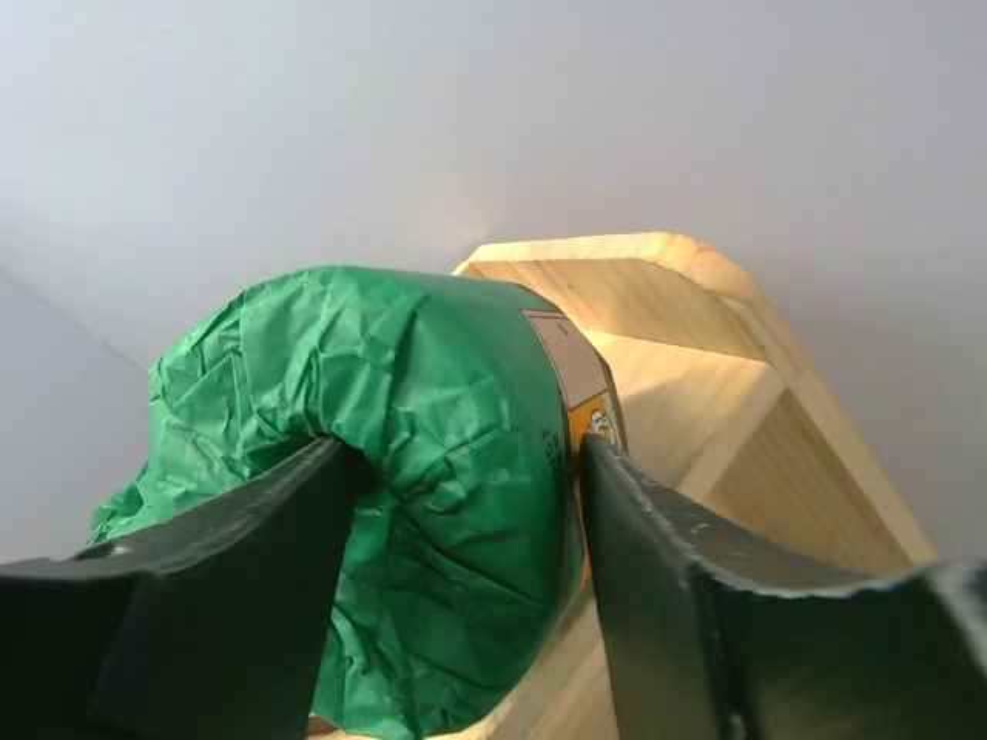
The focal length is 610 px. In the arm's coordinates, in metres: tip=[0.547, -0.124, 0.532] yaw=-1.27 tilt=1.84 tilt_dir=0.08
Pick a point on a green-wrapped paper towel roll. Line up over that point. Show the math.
Green-wrapped paper towel roll: pixel (426, 370)
Where the gripper would land: (467, 445)
Error right in the picture ≈ 0.011 m, after correcting for the viewing angle (in raw pixels, the point is left of the landing spot)
Error up in the picture ≈ -0.011 m, after correcting for the viewing angle (in raw pixels, the point is above the landing spot)
Picture right, in the arm's axes = (cos(yaw), sin(yaw)) = (cos(-1.27), sin(-1.27)) = (0.296, -0.955)
Picture up, in the arm's axes = (-sin(yaw), cos(yaw)) = (0.955, 0.296)
Move = error right × picture right + error up × picture up = 0.011 × (0.296, -0.955) + (-0.011) × (0.955, 0.296) = (-0.007, -0.014) m
Goal = tip + move = (0.547, -0.124) + (-0.007, -0.014) = (0.540, -0.138) m
Length of the move = √((-0.007)² + (-0.014)²) = 0.016 m
Lined up before moving (within 0.02 m)? 0.016 < 0.02, so yes
